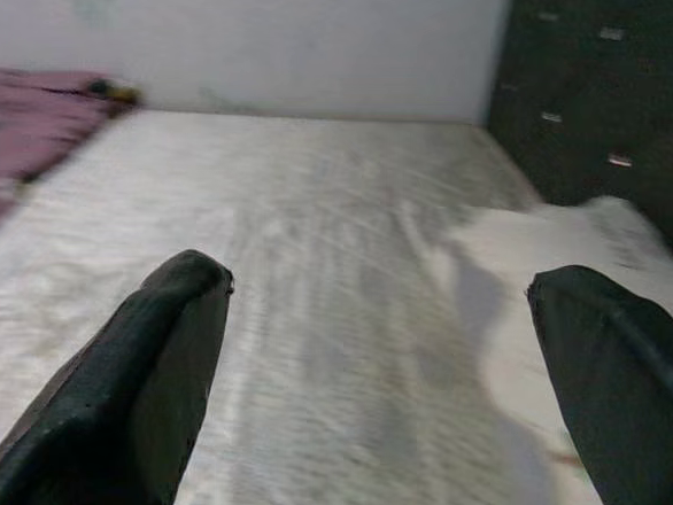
[request] checking depth order, point x=100, y=160 or point x=23, y=251 nearer the camera?
[reply] point x=23, y=251
[request] Estimate the distance between the camera and point x=279, y=315. Answer in meters.
[reply] 0.693
[request] Estimate the camera's range to point x=203, y=188. Answer in meters.
[reply] 1.015
[request] From where this photo was taken, how far away is point x=20, y=214, in meters?
[reply] 0.898
[request] How far is point x=225, y=237 from me, looking through this camera, in meters?
[reply] 0.860
[request] What is the distance between point x=100, y=160 and point x=287, y=226, measured point to point, in meters?
[reply] 0.535
[request] Camera-to-point x=287, y=226 range, in meters?
[reply] 0.902
[request] What is the true 3D distance from point x=279, y=315 to point x=23, y=251, in meters?
[reply] 0.465
